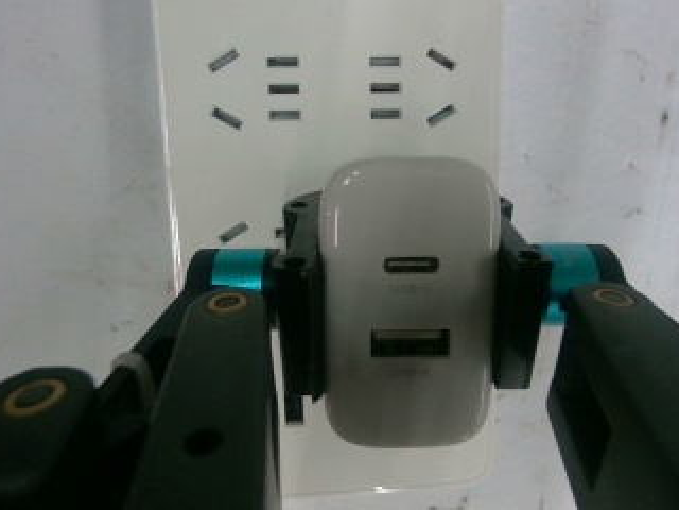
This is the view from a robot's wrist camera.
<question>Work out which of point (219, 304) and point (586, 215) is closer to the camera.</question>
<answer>Point (219, 304).</answer>
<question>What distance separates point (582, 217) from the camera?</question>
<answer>Around 15.3 centimetres.</answer>
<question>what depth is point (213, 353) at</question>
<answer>Around 6.6 centimetres.</answer>
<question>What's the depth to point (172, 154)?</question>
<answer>Around 11.6 centimetres.</answer>
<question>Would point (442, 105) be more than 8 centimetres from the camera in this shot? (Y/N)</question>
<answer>Y.</answer>
